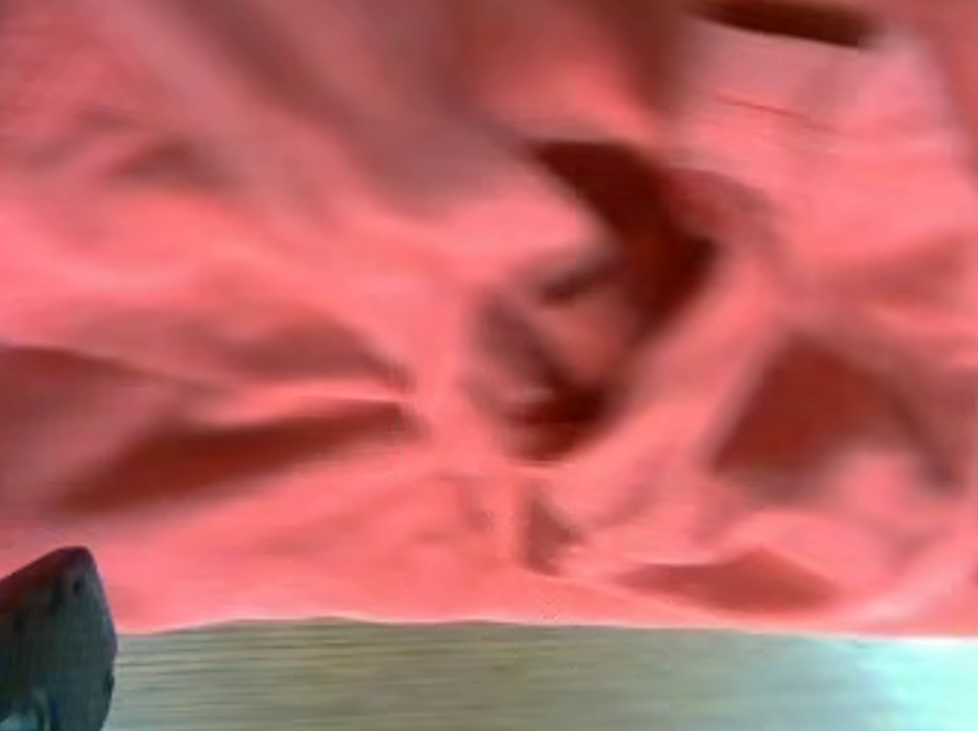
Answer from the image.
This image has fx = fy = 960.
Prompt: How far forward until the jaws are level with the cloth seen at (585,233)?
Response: 6.3 cm

